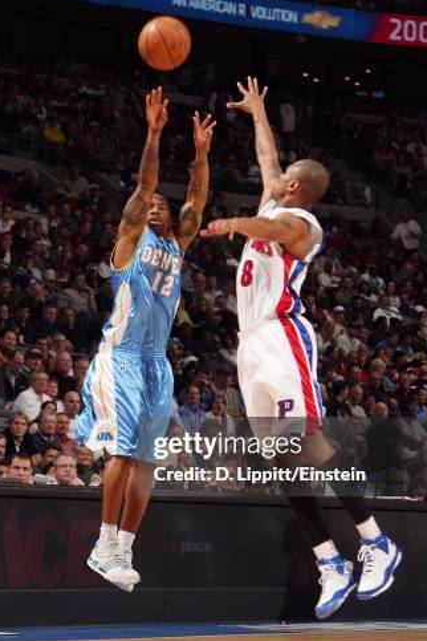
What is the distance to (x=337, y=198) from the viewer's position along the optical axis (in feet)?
81.5

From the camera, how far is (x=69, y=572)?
429 inches

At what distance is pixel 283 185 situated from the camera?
7.65 metres

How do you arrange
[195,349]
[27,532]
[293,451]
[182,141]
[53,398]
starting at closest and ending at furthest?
[293,451] → [27,532] → [53,398] → [195,349] → [182,141]

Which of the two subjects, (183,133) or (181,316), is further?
(183,133)

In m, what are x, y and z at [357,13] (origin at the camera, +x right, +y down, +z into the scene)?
(2.72, -5.80, 26.26)

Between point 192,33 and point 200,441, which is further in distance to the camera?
point 192,33

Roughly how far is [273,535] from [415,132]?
17623 millimetres

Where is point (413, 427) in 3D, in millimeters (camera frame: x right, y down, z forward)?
(2001, 1077, 13926)

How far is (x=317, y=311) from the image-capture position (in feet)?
60.2

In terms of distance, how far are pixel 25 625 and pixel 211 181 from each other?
13.7 metres

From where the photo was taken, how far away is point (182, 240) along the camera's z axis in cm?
860

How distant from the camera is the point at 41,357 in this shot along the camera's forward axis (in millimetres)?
13648

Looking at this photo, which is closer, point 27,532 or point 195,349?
point 27,532

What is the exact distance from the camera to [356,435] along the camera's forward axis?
13.2 meters

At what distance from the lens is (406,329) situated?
1967 centimetres

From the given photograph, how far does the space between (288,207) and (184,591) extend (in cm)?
486

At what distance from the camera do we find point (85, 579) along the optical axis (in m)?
11.0

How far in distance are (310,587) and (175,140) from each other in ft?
44.1

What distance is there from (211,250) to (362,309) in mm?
2295

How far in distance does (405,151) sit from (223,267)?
940cm

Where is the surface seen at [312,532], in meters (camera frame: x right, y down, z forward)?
(0.53, 1.14, 7.43)

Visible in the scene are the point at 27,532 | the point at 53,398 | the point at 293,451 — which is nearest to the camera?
the point at 293,451
